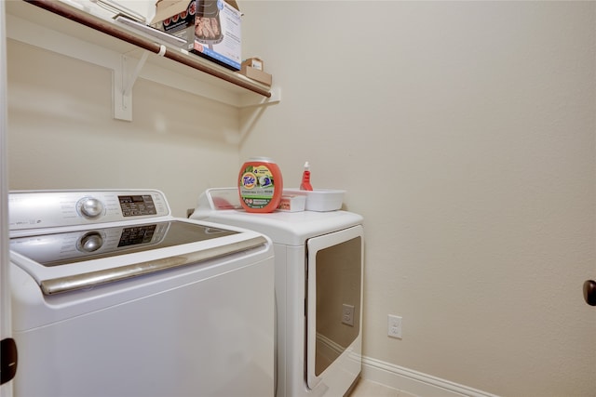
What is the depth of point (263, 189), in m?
1.412
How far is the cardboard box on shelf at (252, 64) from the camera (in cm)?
191.0
